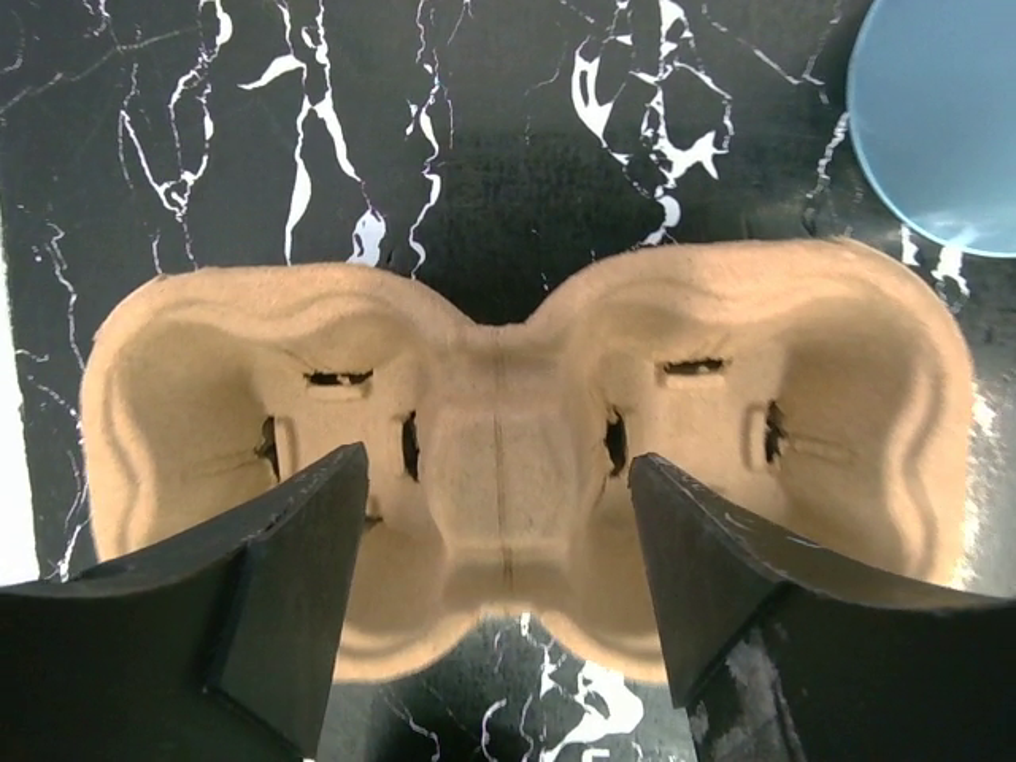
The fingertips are 73 millimetres off the table.
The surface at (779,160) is 0 millimetres above the table.
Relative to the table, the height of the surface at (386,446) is 35 millimetres.
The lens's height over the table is 216 millimetres.
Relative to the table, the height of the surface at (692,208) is 0 millimetres.
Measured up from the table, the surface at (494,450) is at 74 millimetres.
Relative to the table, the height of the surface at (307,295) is 72 millimetres.
